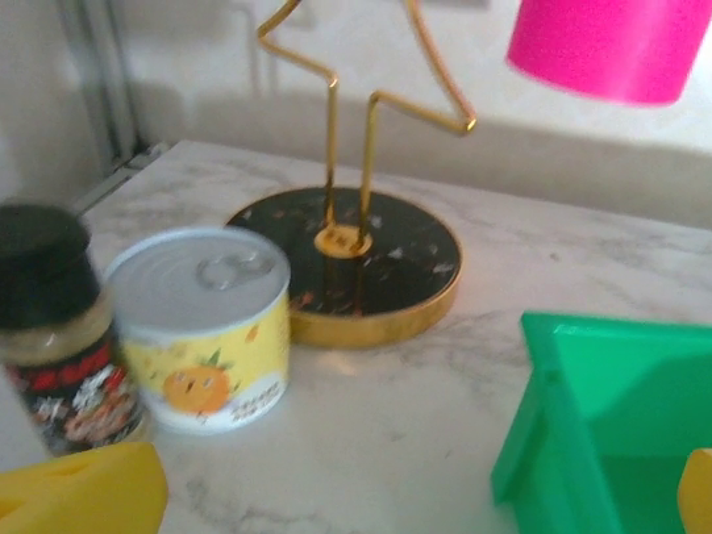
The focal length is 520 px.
<question>If the green bin at (624, 397) gets towed away from the middle of the image, which side goes last, right or left?</question>
<answer>left</answer>
<question>For the green bin at (624, 397) to come late in a sideways sweep across the picture, which side should the sweep start on, right or left?</question>
<answer>left</answer>
